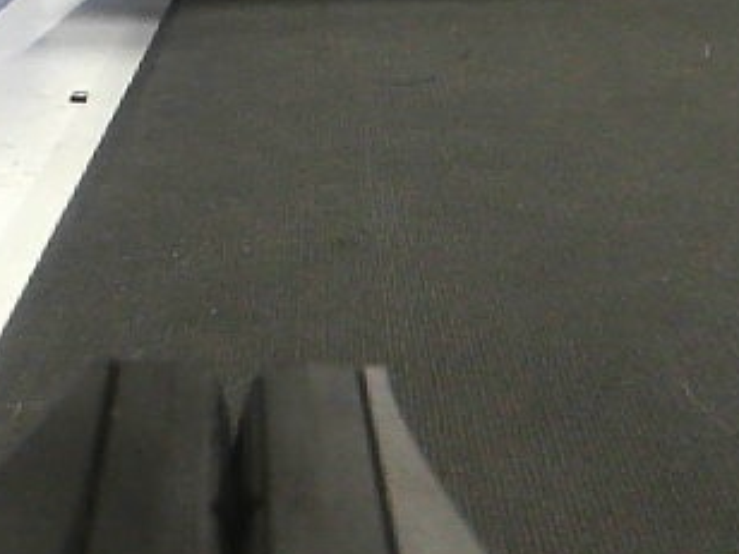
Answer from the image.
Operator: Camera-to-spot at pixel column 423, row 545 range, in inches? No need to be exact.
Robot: Approx. 4 inches.
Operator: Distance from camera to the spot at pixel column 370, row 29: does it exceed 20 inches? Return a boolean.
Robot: True
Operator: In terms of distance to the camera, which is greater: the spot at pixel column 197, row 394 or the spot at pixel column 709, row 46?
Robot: The spot at pixel column 709, row 46.
